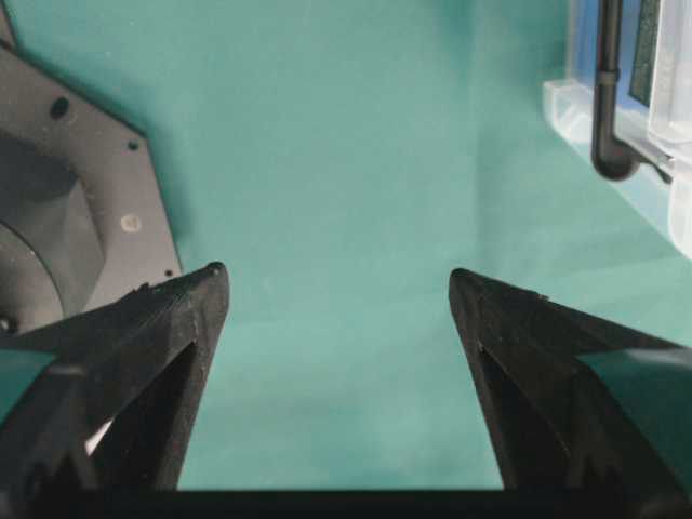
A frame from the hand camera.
- Is pixel (581, 248) less than 900 millimetres out from the lens? Yes or no?
- Yes.
- Is pixel (68, 104) less than 170 millimetres out from the lens? Yes or no?
- No.
- Is pixel (356, 313) less than 800 millimetres out from the lens? Yes or no?
- Yes.
- Is pixel (127, 136) less than 890 millimetres out from the lens? Yes or no?
- Yes.
- Is pixel (660, 141) less than 400 millimetres out from the lens? Yes or no?
- Yes.
- Is pixel (84, 372) less than 160 millimetres out from the lens? Yes or no?
- Yes.
- Say how far pixel (68, 104) is from pixel (660, 141). (in mm) Write numbers in words.
- Two hundred eighty-five millimetres.
- Find out if pixel (307, 101) is farther than 300 millimetres from the camera
Yes or no?
- Yes.
